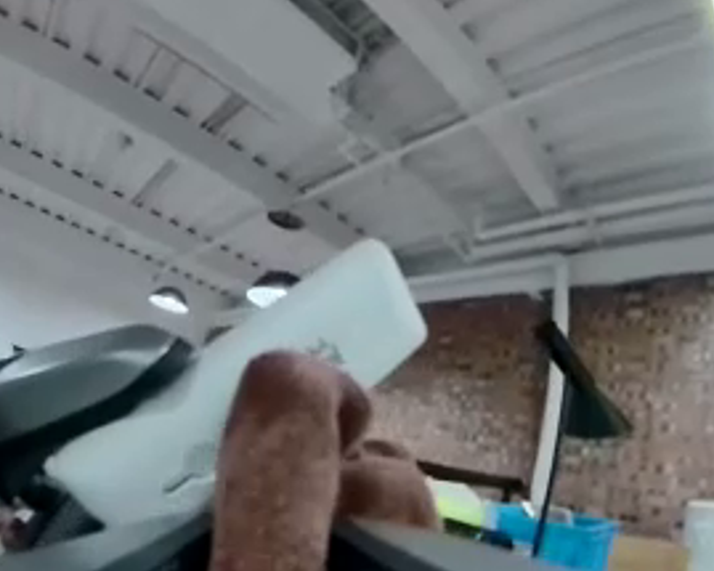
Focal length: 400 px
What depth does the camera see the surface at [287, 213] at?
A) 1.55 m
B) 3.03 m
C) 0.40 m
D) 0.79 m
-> B) 3.03 m
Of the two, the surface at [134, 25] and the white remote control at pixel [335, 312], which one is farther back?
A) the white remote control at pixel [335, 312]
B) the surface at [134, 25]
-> B) the surface at [134, 25]
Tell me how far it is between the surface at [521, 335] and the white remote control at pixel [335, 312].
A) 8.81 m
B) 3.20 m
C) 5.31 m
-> B) 3.20 m
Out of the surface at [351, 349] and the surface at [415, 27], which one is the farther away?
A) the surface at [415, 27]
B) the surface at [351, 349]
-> A) the surface at [415, 27]
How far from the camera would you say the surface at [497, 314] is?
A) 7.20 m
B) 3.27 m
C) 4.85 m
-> B) 3.27 m
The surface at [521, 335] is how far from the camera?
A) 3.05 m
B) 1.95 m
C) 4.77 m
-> A) 3.05 m
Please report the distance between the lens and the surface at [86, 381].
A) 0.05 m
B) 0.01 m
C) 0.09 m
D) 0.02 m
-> C) 0.09 m
